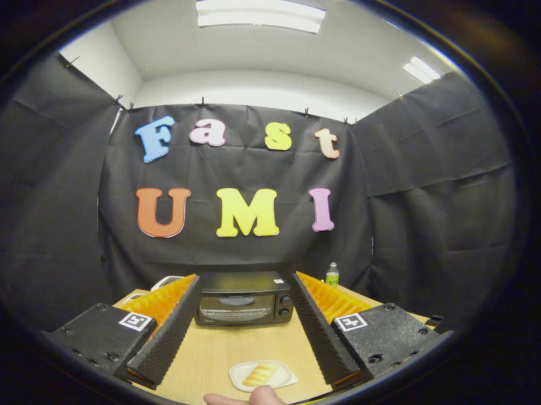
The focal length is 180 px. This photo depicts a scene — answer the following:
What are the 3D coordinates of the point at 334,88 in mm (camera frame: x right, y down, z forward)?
(755, -1427, 1503)

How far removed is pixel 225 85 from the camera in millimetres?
1167

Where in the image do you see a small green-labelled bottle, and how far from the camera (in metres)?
(332, 274), 0.731 metres

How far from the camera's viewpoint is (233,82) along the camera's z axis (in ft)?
3.93

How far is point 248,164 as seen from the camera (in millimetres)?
1053

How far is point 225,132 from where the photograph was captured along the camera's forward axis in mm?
1047

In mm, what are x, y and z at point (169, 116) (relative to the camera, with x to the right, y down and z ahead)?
(-649, -671, 940)

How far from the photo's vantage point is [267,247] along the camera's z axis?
37.68 inches

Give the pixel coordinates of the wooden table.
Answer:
(216, 349)

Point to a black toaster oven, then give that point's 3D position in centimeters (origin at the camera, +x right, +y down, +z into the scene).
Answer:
(244, 298), at (-7.0, 33.5, 47.0)

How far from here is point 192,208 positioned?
88.3 cm

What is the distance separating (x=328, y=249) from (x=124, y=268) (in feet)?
4.00

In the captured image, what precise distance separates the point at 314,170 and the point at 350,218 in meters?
0.45

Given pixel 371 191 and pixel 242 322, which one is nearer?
pixel 242 322

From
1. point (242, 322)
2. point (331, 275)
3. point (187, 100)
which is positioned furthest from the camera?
point (187, 100)

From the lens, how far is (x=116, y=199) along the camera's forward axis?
2.335 feet

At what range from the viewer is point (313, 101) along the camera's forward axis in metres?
1.37

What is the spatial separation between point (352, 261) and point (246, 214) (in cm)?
79.0

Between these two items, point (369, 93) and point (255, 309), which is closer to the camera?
point (255, 309)

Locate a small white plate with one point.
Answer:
(278, 381)

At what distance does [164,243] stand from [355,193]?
1255 millimetres
